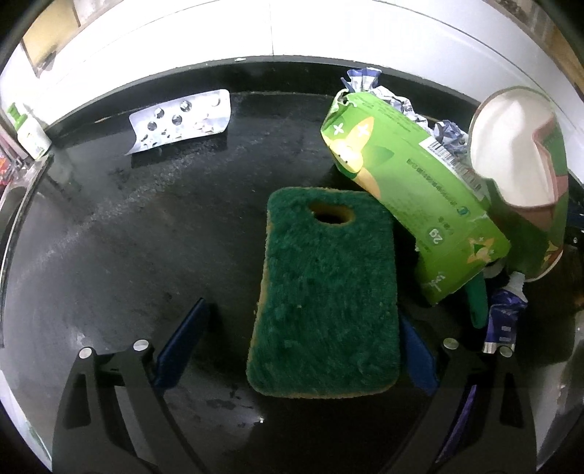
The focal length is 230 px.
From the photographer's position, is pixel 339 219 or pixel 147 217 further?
pixel 147 217

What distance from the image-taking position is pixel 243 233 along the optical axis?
137 millimetres

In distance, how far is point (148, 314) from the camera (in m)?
0.115

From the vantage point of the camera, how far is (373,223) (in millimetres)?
103

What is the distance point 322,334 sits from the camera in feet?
0.268

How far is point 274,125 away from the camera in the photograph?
179 millimetres

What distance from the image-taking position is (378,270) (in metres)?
0.092

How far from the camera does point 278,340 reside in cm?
8.3

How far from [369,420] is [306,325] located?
0.256 ft

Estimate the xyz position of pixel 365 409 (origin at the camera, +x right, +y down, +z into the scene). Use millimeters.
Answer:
(40, 96, 92)

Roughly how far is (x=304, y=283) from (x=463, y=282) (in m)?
0.080

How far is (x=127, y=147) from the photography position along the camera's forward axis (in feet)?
0.600

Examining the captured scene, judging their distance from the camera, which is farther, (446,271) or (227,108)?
(227,108)

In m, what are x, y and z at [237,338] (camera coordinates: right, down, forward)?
(-0.030, 0.056, 0.111)

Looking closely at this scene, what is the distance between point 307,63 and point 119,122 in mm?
259

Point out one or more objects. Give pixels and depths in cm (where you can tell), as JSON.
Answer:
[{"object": "blister pack", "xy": [183, 120], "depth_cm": 18.2}, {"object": "green scouring sponge", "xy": [325, 292], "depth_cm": 9.0}, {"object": "green carton", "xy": [412, 175], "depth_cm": 9.5}, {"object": "paper cup", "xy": [518, 153]}]

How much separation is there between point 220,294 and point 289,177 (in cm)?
9.1

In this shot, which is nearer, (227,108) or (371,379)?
(371,379)
